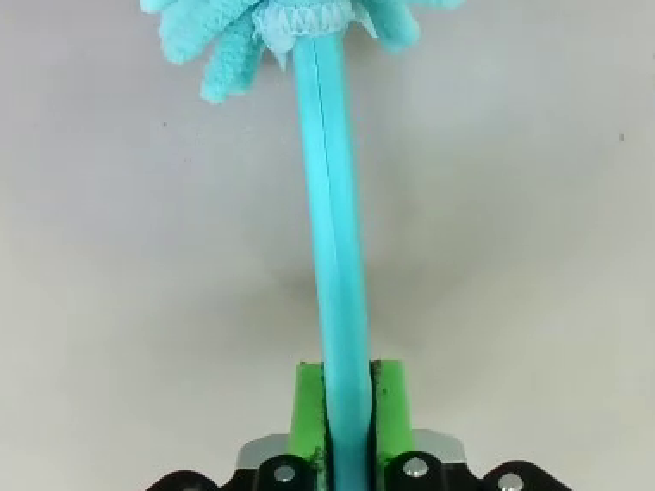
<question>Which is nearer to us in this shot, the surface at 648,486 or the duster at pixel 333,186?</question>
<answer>The duster at pixel 333,186 is nearer the lens.</answer>
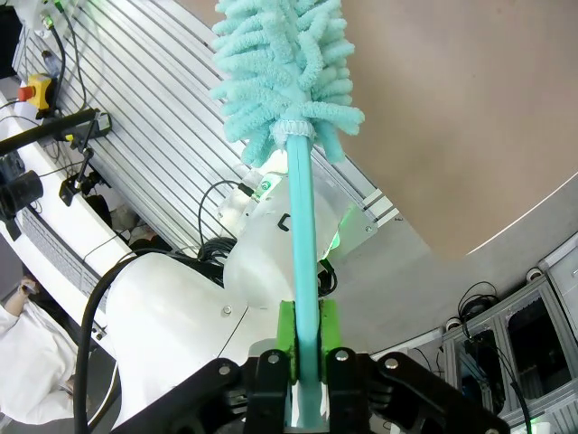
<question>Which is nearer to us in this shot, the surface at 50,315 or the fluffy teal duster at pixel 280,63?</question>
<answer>The fluffy teal duster at pixel 280,63 is nearer the lens.</answer>
